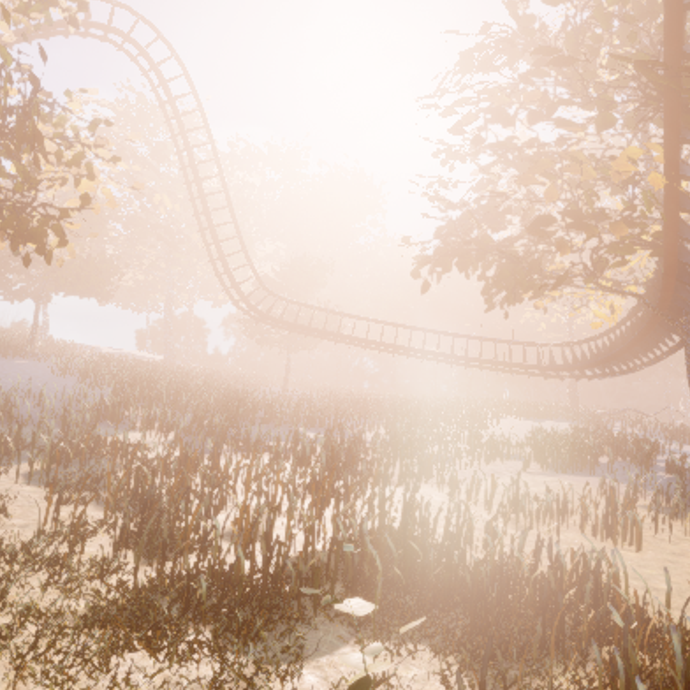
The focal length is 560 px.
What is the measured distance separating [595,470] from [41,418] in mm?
21457

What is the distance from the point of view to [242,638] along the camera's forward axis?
30.2 feet

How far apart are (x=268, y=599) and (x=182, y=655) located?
4.53ft

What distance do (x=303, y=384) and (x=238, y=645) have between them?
5134 cm

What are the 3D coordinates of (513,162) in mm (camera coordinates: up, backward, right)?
(5676, -16426, 5256)

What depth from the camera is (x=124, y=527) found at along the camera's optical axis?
39.0 ft

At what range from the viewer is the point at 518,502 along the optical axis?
16.1 m

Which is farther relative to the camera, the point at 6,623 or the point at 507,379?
the point at 507,379

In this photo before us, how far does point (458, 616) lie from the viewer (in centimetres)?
971

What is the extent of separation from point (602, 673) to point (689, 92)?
34.7ft

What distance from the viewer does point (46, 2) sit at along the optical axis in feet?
48.8

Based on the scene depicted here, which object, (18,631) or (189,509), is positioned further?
(189,509)

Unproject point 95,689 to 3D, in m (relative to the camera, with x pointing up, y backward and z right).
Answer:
(-4.15, -7.84, -2.95)

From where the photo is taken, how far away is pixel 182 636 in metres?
8.78

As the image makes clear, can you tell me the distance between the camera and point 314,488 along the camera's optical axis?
1462 cm

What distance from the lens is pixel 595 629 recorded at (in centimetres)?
919

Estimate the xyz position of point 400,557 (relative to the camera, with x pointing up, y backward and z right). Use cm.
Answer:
(-447, -1254, 130)

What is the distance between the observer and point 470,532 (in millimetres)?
13523

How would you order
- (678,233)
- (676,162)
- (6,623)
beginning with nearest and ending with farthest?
1. (6,623)
2. (676,162)
3. (678,233)

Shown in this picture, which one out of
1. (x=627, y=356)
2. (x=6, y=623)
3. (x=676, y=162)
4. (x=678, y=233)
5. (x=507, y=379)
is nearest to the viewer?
(x=6, y=623)

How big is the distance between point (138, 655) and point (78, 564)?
10.4 feet

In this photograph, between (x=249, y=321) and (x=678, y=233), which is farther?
(x=249, y=321)

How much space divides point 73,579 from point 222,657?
326cm
